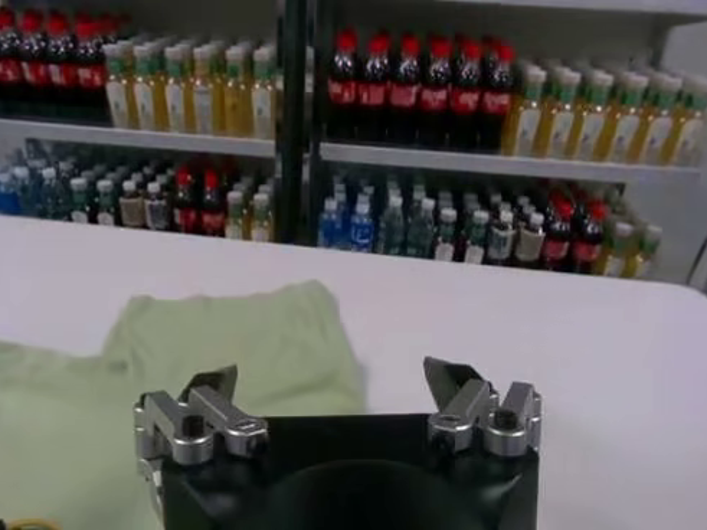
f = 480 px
Tell me whether the surface at column 89, row 425 is closer to the camera than the sleeve at column 238, row 339.
a: No
b: Yes
Answer: b: Yes
Is it the case that the surface at column 69, row 405 lies farther from the camera than the surface at column 232, row 172?
a: No
b: Yes
Answer: a: No
Judging from the image, how far is the surface at column 71, row 88 from the surface at column 689, row 170?
a: 1.485 meters
b: 1.049 meters
Answer: a: 1.485 meters
What depth would a depth sensor at the camera report for the surface at column 16, row 308?
a: 0.223 meters
b: 0.366 meters
Answer: b: 0.366 meters
Tell me the distance from the viewpoint to the surface at column 689, row 170.
a: 0.228 meters
b: 1.141 meters
c: 0.667 meters
d: 0.390 meters
Answer: b: 1.141 meters
For this image, determine the depth of the surface at column 71, row 88.
a: 1.141 meters
b: 3.441 meters
c: 0.657 meters
d: 1.981 meters
Answer: a: 1.141 meters
